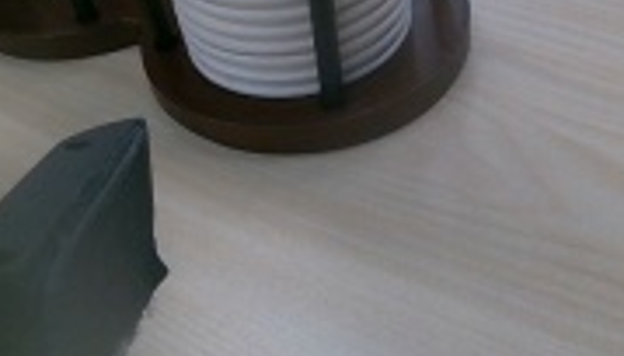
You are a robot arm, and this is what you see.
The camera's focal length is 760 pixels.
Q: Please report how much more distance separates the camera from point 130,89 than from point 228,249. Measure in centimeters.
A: 5.0 cm.
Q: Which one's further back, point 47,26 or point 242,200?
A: Point 47,26.
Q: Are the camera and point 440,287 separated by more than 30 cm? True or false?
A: False.
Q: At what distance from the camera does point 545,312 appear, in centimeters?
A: 17.4 cm.
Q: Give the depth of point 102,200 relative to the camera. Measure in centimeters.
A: 8.2 cm.
